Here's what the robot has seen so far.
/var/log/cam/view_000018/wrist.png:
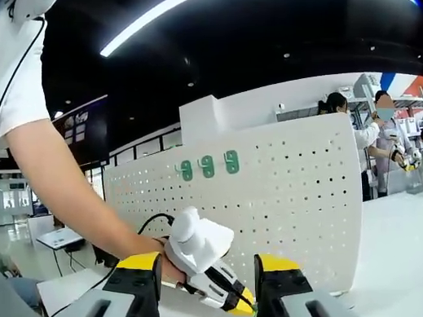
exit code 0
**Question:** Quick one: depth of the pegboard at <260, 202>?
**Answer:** 30.3 cm.

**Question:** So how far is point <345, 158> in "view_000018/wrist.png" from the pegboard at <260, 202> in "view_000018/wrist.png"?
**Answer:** 18.4 cm.

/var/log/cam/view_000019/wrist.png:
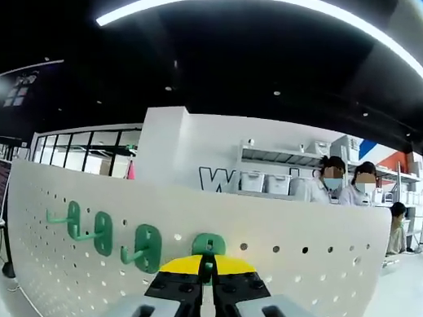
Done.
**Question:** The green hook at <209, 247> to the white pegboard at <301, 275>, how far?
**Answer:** 8.3 cm.

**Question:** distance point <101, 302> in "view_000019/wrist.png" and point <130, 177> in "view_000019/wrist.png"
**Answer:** 262.5 cm.

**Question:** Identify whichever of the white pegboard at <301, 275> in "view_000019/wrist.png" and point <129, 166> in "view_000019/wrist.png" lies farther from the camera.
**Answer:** Point <129, 166> in "view_000019/wrist.png".

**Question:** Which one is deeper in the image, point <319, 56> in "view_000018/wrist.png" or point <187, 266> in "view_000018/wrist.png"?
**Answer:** Point <319, 56> in "view_000018/wrist.png".

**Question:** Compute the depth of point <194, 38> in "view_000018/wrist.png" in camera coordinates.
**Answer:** 188.1 cm.

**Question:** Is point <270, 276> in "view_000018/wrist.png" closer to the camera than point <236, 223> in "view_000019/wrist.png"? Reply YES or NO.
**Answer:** YES.

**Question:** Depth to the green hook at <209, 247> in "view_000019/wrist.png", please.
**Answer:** 11.7 cm.

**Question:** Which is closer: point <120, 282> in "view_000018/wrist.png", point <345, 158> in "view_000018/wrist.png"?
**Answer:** Point <120, 282> in "view_000018/wrist.png".

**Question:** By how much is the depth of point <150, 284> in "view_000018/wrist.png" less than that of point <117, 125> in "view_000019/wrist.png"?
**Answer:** 355.3 cm.

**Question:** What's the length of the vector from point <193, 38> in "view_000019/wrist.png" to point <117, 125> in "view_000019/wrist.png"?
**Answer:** 284.5 cm.

